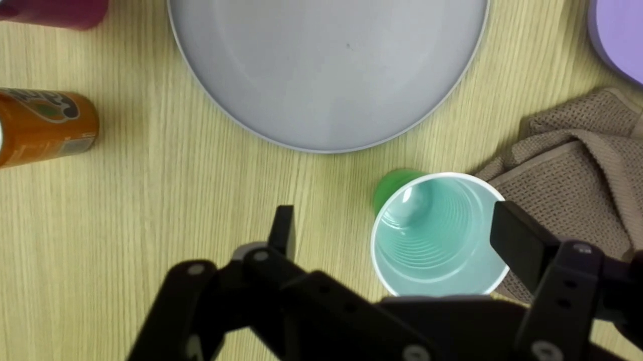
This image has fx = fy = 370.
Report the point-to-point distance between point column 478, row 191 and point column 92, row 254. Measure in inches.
The Euclidean distance from point column 478, row 191 to point column 92, row 254 measures 14 inches.
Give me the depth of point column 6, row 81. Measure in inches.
The estimated depth of point column 6, row 81 from the camera is 13 inches.
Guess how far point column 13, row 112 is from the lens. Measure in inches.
The distance between the lens and point column 13, row 112 is 10 inches.
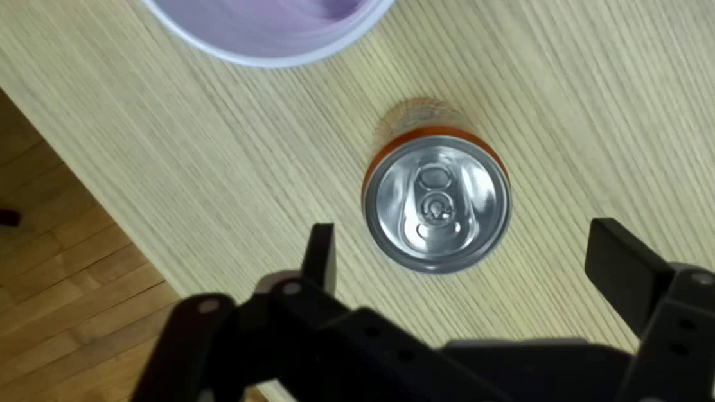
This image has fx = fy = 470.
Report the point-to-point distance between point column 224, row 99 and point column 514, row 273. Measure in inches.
The Euclidean distance from point column 224, row 99 to point column 514, row 273 measures 8 inches.
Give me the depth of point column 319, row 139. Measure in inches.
The estimated depth of point column 319, row 139 from the camera is 11 inches.
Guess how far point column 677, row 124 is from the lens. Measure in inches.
The distance between the lens and point column 677, row 124 is 10 inches.
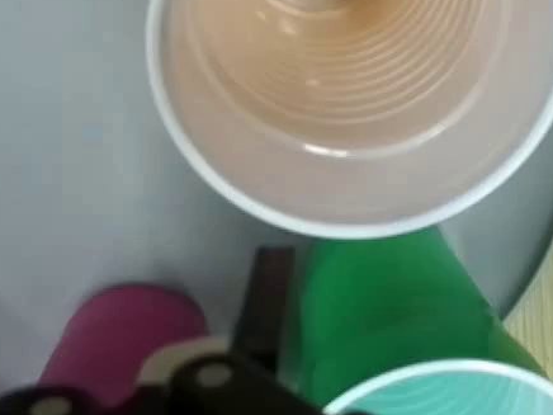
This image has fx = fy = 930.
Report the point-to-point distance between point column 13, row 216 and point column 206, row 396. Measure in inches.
The Euclidean distance from point column 13, row 216 to point column 206, row 396 measures 10 inches.
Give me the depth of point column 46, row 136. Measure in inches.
The estimated depth of point column 46, row 136 from the camera is 13 inches.
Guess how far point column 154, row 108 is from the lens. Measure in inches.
The distance between the lens and point column 154, row 108 is 13 inches.
